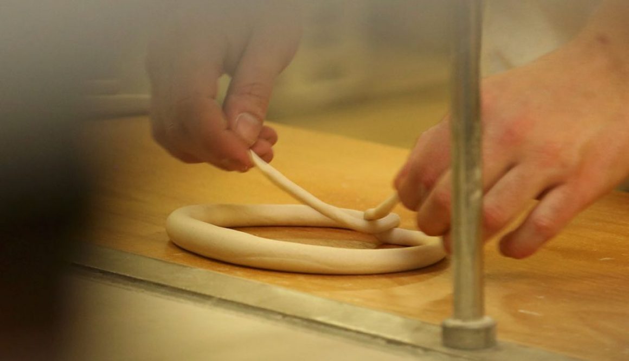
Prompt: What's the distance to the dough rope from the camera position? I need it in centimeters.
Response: ~71.3 cm

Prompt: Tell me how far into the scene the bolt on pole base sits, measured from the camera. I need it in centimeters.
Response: ~58.0 cm

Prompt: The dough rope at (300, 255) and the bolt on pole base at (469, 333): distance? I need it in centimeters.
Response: ~15.6 cm

